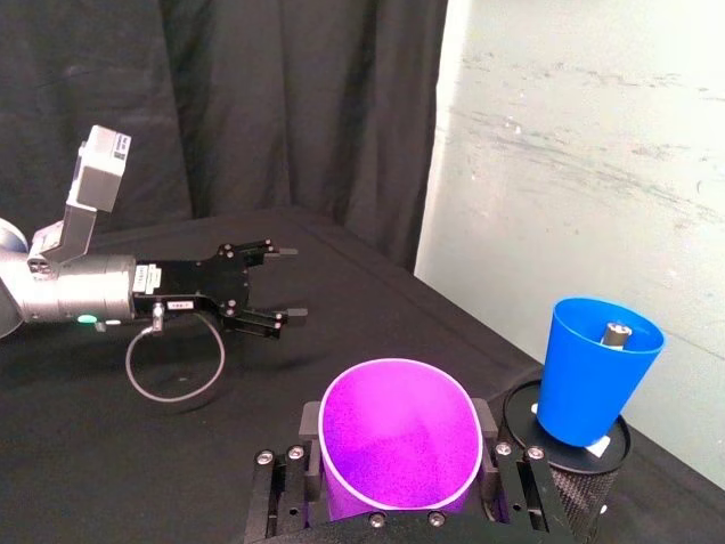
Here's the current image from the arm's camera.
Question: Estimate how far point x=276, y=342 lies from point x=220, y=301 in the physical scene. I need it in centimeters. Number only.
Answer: 14.4

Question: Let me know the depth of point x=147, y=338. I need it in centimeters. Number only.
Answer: 51.3

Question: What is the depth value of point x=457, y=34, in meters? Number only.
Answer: 0.856

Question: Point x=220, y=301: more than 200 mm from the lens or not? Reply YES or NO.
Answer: YES

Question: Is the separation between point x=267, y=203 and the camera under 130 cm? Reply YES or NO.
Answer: YES

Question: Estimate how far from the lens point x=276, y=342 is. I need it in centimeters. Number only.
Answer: 52.4

